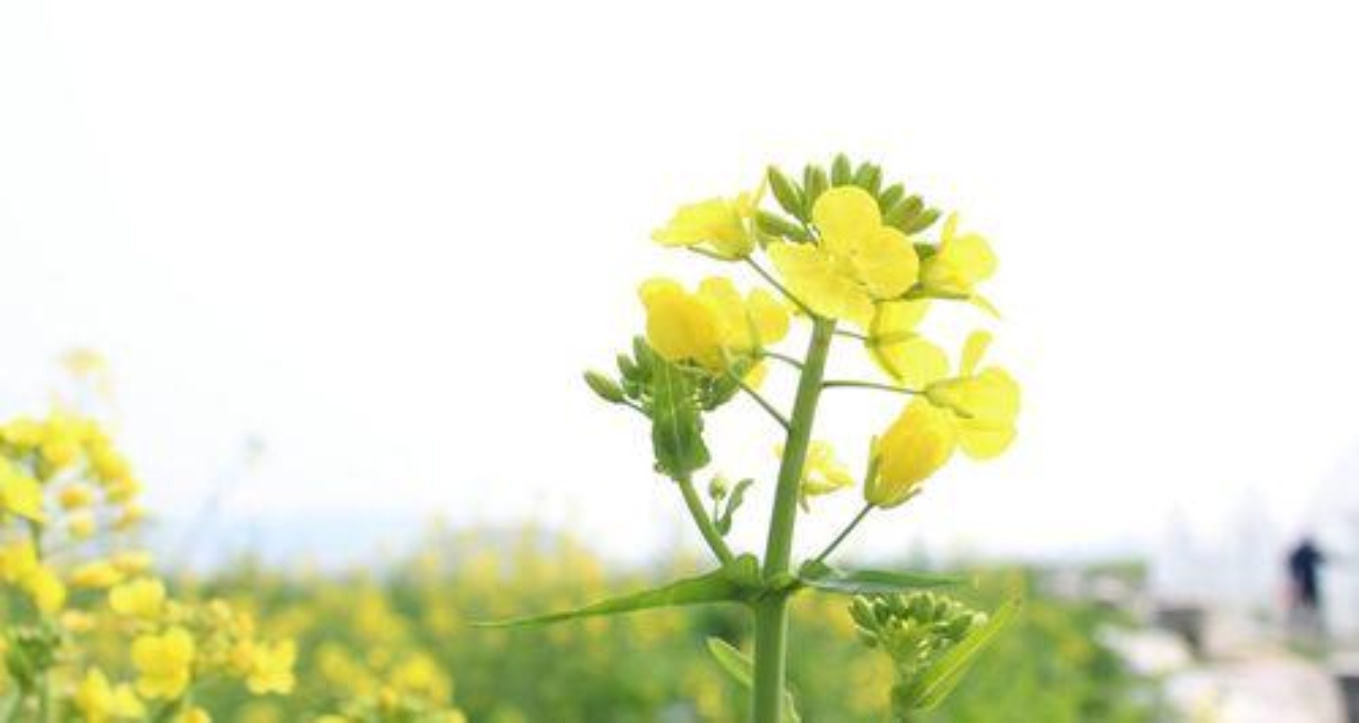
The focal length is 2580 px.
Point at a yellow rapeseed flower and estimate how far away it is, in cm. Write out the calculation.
Location: (710, 322)
Opposite edges: (648, 316), (786, 324)
Span in pixels = √((786 − 648)² + (324 − 316)²) = 138 px
Actual span ≈ 1.8 cm
Depth = focal length × actual span ÷ span in pixels = 2580 × 1.8 ÷ 138 = 33.7 cm
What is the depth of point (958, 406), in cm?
33.9
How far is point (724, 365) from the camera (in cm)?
32.6
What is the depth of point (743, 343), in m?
0.334
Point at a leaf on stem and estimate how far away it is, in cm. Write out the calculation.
Location: (661, 596)
Opposite edges: (477, 626), (759, 577)
Span in pixels = √((759 − 477)² + (626 − 577)²) = 286 px
Actual span ≈ 3.4 cm
Depth = focal length × actual span ÷ span in pixels = 2580 × 3.4 ÷ 286 = 30.7 cm
